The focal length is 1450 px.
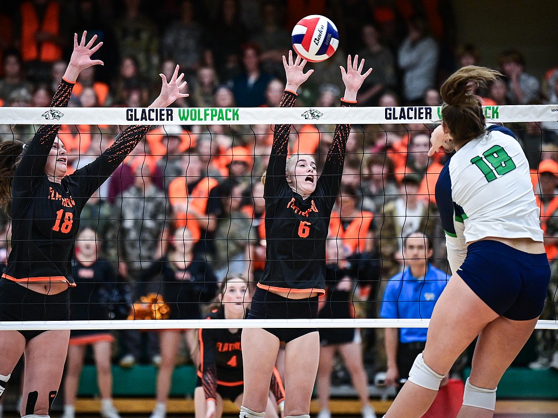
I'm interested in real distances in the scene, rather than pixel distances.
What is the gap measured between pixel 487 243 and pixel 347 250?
8184mm

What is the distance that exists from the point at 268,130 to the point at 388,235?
2.67 metres

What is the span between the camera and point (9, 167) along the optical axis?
9730mm

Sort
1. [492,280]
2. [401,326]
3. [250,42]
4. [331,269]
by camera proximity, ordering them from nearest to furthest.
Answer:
[492,280] < [401,326] < [331,269] < [250,42]

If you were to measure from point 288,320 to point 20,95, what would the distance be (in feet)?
33.2

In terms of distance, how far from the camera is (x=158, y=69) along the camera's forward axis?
67.0ft

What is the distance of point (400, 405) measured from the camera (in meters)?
7.14

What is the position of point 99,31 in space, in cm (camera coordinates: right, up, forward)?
(-260, 257, 2088)

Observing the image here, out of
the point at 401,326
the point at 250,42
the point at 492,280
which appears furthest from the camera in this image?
the point at 250,42

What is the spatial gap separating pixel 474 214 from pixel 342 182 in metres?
8.99

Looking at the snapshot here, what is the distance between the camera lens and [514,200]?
699 cm

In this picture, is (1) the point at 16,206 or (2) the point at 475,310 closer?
(2) the point at 475,310

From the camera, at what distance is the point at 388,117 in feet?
30.9

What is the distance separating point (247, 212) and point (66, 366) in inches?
101

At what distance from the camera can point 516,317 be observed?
23.1 feet

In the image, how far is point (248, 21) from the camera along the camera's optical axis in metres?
21.6

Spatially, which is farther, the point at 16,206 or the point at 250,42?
the point at 250,42

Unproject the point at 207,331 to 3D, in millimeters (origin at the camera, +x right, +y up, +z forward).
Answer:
(-598, -1029, 12092)

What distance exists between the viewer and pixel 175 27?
21.0m

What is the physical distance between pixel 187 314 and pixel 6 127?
3.92m

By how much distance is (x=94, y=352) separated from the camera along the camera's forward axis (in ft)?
49.7

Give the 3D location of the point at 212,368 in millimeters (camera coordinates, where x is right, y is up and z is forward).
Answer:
(-547, -1313, 11858)

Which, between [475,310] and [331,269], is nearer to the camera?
[475,310]
